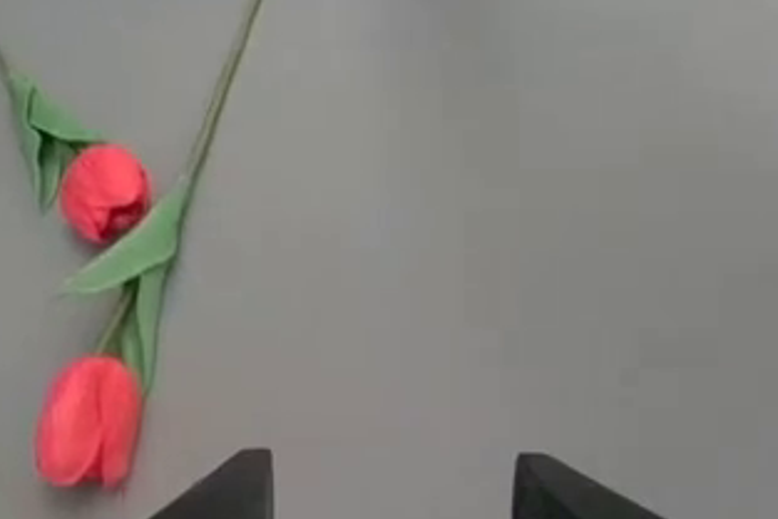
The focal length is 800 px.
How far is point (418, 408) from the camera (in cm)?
27.1
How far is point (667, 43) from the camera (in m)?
0.375
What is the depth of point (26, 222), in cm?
35.5
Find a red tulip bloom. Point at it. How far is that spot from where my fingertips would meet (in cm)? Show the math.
Where the fingertips would meet: at (401, 477), depth ≈ 10.9 cm
Red tulip bloom: at (85, 438), depth ≈ 25.3 cm
Forward = object depth - fingertip depth = 25.3 - 10.9 = 14.4 cm
Right of the fingertips ≈ -8.6 cm
Down from the fingertips ≈ 1.2 cm
Straight-line distance = √(forward² + right² + down²) = √(14.4² + (-8.6)² + 1.2²) = 16.8 cm
